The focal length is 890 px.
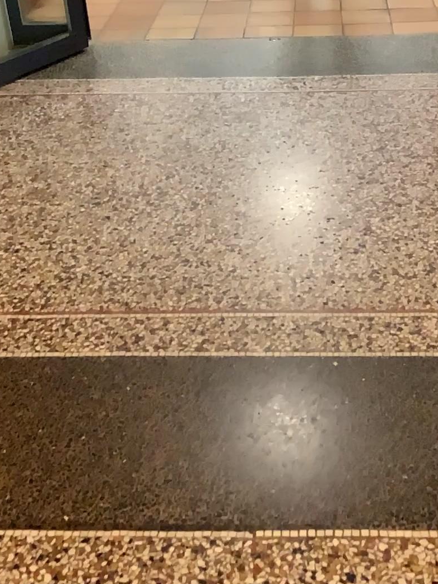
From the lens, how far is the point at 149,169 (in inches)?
128

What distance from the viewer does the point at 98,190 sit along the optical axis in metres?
3.13

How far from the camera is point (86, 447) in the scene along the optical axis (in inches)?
81.7

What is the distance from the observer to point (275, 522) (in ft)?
6.06

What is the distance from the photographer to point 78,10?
417 cm

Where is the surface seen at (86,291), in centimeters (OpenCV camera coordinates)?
(-38, 0, 260)

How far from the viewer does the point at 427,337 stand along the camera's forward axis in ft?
7.62

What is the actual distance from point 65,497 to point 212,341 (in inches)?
23.8

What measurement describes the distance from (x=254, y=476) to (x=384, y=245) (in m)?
1.02

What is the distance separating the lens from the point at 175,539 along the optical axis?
181 cm

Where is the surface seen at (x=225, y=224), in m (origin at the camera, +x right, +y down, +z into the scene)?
(0.02, -0.22, 2.88)

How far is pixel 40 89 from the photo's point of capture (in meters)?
3.99

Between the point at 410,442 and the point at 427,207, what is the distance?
3.62 ft

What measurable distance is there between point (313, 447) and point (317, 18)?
122 inches

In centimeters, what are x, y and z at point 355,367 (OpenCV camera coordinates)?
(34, 19, 225)

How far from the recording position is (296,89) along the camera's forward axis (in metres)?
3.81
